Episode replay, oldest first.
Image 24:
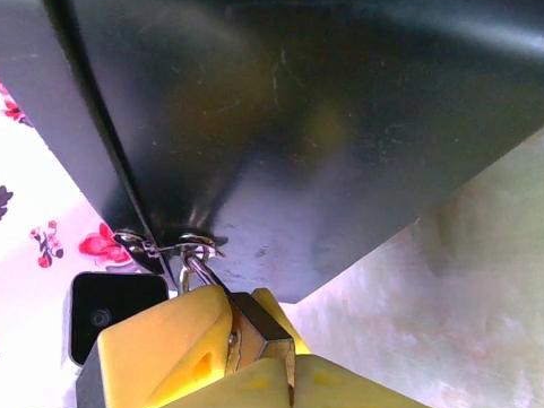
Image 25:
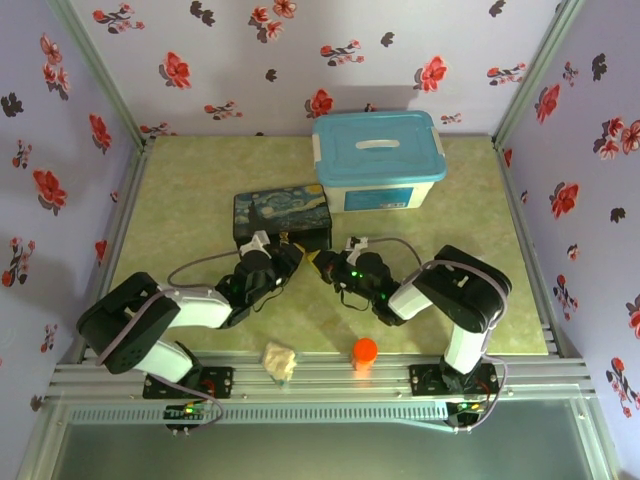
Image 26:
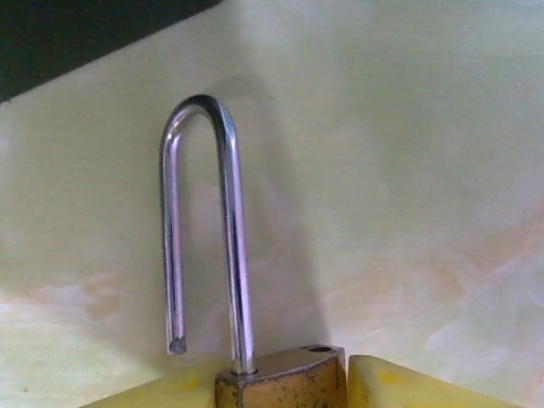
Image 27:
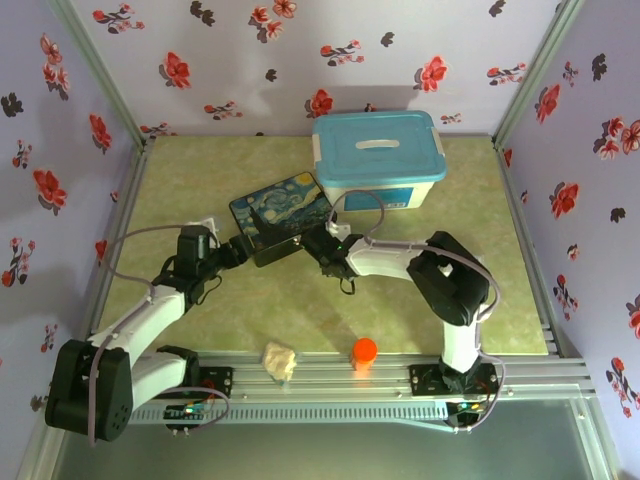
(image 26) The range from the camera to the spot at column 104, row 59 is 0.100 meters.
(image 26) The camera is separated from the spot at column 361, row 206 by 0.101 meters.
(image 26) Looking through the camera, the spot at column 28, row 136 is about 0.098 meters away.
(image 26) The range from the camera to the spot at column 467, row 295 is 0.101 meters.
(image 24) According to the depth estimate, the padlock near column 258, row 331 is 0.099 meters from the camera.
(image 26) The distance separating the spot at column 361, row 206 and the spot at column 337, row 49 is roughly 0.037 meters.
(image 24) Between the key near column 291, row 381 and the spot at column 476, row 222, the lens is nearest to the key near column 291, row 381.
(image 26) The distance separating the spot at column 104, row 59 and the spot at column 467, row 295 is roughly 0.099 meters.
